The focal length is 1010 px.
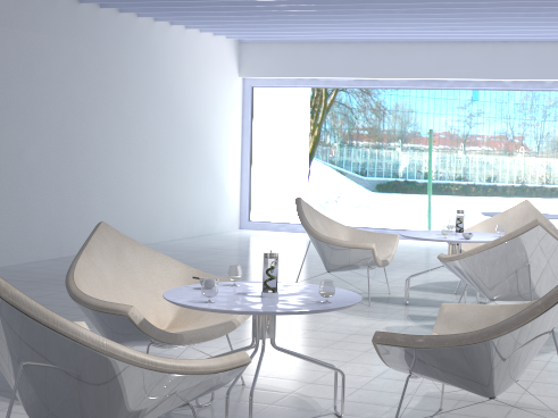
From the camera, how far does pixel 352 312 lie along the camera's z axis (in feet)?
23.0

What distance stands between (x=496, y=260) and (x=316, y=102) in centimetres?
880

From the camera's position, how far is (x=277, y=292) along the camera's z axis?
4.17m

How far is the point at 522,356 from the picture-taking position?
3.78 metres

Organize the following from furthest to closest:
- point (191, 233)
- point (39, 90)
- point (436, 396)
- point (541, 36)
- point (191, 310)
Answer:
point (191, 233)
point (541, 36)
point (39, 90)
point (191, 310)
point (436, 396)

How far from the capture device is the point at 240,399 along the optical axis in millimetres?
4615

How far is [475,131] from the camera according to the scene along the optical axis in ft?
45.2

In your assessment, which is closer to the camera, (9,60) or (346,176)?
(9,60)

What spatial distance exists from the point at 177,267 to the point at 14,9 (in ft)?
15.8

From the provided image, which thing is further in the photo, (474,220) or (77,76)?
(474,220)

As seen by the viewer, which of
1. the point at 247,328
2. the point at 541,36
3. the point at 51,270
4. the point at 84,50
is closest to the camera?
the point at 247,328

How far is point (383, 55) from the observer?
40.7ft

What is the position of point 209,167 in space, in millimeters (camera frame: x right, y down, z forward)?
(-851, -514, 12609)

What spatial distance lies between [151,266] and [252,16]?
243 inches

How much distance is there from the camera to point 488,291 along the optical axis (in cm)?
628

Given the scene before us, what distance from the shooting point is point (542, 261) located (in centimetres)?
614

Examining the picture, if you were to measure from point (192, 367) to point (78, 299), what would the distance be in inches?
56.2

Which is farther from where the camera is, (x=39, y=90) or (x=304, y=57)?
(x=304, y=57)

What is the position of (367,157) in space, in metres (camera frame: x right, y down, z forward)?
(1.28, -0.74, 14.43)

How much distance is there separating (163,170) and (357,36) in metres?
2.85

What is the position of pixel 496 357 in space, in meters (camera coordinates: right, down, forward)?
(0.80, 0.55, 3.68)

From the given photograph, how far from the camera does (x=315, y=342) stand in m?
5.95

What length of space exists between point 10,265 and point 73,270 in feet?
15.7
